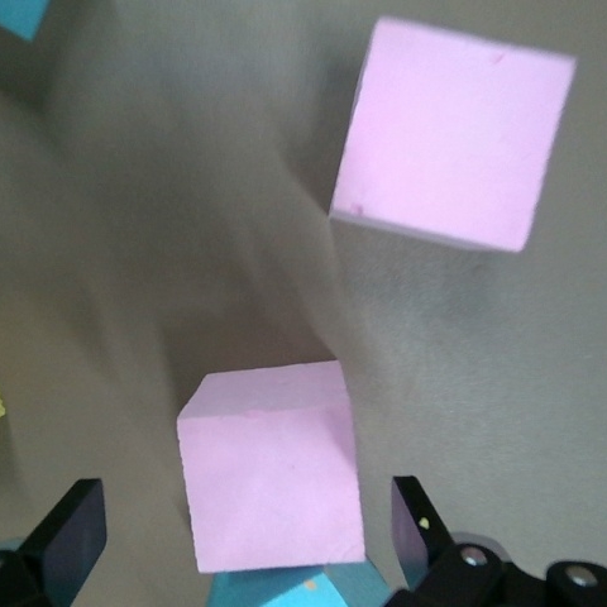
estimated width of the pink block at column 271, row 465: 6 cm
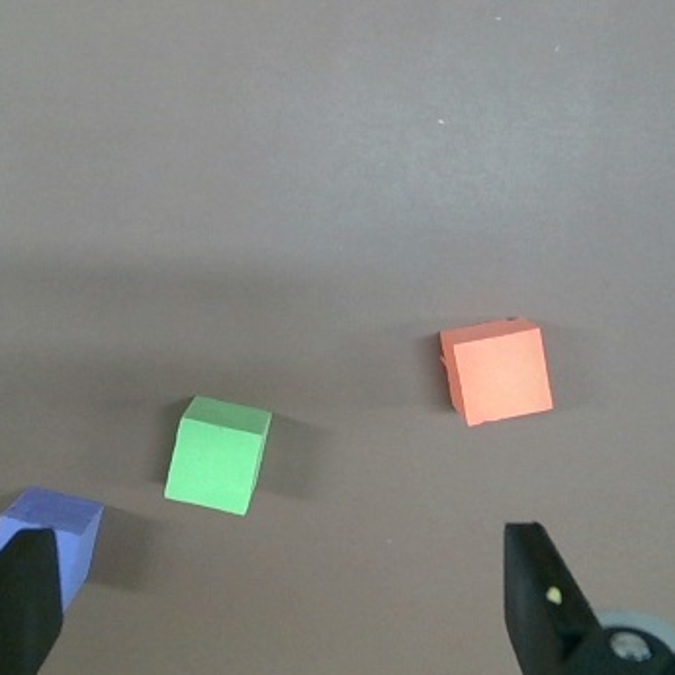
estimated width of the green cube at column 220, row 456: 6 cm
